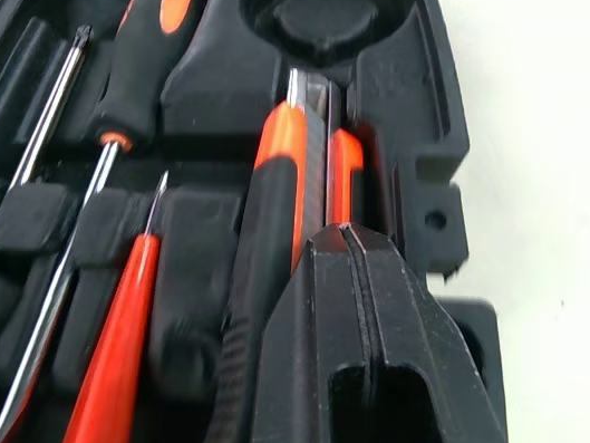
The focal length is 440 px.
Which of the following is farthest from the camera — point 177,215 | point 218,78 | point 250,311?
point 218,78

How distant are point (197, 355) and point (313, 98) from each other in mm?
76

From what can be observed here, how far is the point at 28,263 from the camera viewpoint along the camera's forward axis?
0.111 meters

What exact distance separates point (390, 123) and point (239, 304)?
6.5 centimetres

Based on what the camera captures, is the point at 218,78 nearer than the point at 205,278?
No

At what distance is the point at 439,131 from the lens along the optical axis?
11.3cm

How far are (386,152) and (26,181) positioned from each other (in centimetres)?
10.0

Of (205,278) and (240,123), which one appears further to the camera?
(240,123)

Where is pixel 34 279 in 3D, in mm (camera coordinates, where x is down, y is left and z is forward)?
(14, 62, 106)

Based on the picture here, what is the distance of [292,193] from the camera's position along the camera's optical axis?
9.7 centimetres

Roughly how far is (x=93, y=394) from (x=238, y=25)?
0.362 ft

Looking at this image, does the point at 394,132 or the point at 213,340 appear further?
the point at 394,132

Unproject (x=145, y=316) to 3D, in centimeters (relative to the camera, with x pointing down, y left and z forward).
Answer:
(2.1, 3.2, 9.7)

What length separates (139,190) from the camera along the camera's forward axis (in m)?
0.123

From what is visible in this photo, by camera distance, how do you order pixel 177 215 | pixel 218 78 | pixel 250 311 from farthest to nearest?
1. pixel 218 78
2. pixel 177 215
3. pixel 250 311

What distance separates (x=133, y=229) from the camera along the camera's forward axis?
0.107m

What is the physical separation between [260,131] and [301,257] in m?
0.050

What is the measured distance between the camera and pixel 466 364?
0.058 meters

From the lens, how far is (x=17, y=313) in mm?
103

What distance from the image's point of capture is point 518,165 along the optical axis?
132 millimetres

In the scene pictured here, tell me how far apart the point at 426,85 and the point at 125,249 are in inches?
3.54

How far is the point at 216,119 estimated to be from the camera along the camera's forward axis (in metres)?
0.123

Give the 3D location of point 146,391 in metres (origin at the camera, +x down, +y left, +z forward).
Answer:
(0.036, 0.031, 0.094)
